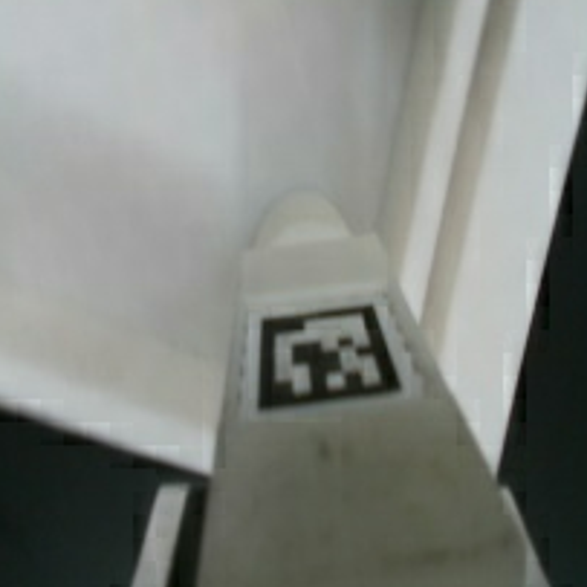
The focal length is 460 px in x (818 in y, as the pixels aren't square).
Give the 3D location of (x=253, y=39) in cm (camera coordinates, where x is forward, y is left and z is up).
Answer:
(12.4, 1.1, 3.9)

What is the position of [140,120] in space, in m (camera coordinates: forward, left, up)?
(0.126, 0.042, 0.027)

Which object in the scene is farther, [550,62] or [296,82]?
[296,82]

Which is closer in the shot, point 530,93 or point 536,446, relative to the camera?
point 530,93

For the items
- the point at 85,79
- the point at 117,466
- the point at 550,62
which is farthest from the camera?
the point at 117,466

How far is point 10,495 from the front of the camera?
5.71 inches

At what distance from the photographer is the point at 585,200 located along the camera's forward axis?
0.138 m

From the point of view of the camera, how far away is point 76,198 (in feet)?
0.424

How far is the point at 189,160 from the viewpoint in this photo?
12.9cm

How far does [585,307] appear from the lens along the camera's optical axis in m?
0.143

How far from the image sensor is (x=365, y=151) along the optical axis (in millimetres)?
131

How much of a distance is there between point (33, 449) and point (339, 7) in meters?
0.119

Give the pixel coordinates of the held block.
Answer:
(325,365)

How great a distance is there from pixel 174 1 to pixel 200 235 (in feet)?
0.119

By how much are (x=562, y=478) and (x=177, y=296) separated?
0.130m

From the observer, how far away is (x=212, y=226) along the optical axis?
0.132 metres

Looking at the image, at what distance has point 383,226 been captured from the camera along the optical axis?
130mm

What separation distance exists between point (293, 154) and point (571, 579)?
128mm
